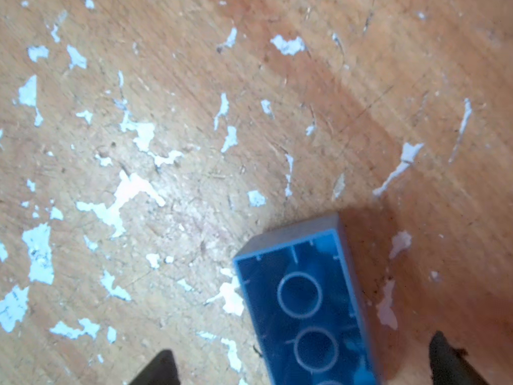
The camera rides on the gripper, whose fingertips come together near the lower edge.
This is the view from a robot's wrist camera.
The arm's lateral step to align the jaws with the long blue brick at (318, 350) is 3mm right.
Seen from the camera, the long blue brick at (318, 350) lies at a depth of 98mm.
